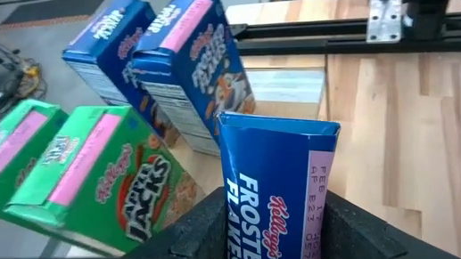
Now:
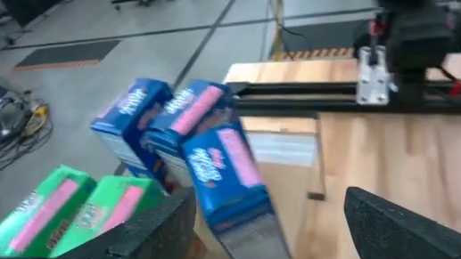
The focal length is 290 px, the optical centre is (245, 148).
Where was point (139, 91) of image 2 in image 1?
[115, 12]
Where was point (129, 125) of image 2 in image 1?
[106, 52]
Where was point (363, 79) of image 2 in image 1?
[374, 15]
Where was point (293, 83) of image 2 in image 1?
[296, 23]
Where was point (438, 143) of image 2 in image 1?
[455, 83]
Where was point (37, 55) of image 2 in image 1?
[21, 12]
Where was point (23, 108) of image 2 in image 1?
[14, 68]
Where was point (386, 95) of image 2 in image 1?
[399, 32]
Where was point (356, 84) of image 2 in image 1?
[365, 21]
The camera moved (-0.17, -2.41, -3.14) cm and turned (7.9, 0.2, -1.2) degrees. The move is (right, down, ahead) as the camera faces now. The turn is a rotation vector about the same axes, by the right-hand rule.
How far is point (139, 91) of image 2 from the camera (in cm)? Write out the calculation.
Same point in image 1: (115, 12)
Lens distortion: small
Corrected for the turn = (115, 12) rotated by (-7.9, -0.2, 1.2) degrees = (123, 55)
Shift in y = 55 − 91 = -36 px
Pixels from centre = 55 − 148 = -93 px
Depth = (focal length × move down − pixels from centre × move ahead) ÷ shift = (290 × (-2.41) − (-93) × (-3.14)) ÷ (-36) = (-698.9 − 292.02) ÷ (-36) = -990.92 ÷ (-36) = 27.5 cm
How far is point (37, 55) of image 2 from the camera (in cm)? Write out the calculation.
Same point in image 1: (21, 12)
Lens distortion: small
Corrected for the turn = (21, 12) rotated by (-7.9, -0.2, 1.2) degrees = (34, 53)
Shift in x = 34 − 37 = -3 px, too small to triangulate
Depth by eye ≈ 370.3 cm
